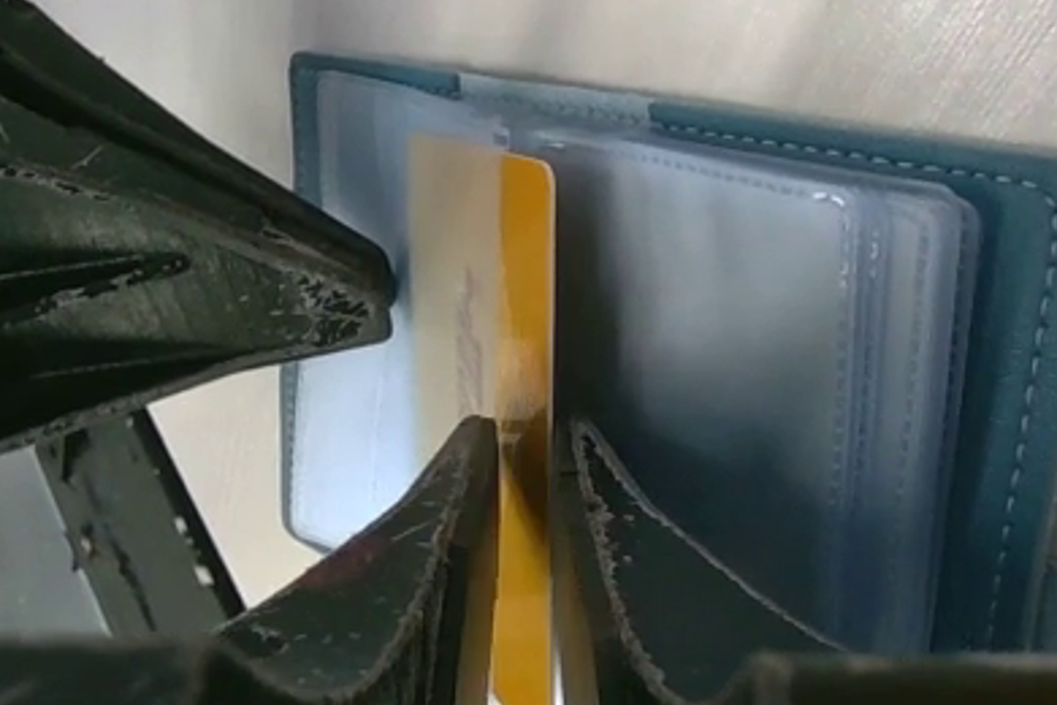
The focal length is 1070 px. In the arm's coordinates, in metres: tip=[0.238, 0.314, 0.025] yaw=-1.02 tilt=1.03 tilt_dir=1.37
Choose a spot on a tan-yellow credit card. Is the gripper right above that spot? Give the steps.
Tan-yellow credit card: at (481, 283)
Spot straight below the gripper: (607, 413)
Error right in the picture ≈ -0.014 m
Error up in the picture ≈ 0.019 m
Picture right, in the arm's axes = (cos(yaw), sin(yaw)) = (cos(-1.02), sin(-1.02)) = (0.523, -0.852)
Picture up, in the arm's axes = (-sin(yaw), cos(yaw)) = (0.852, 0.523)
Move = error right * picture right + error up * picture up = -0.014 * (0.523, -0.852) + 0.019 * (0.852, 0.523) = (0.009, 0.022) m
Target = tip + move = (0.238, 0.314) + (0.009, 0.022) = (0.247, 0.336) m
Length of the move = sqrt(0.009^2 + 0.022^2) = 0.024 m
Lined up (within 0.02 m)? 0.024 >= 0.02, so no
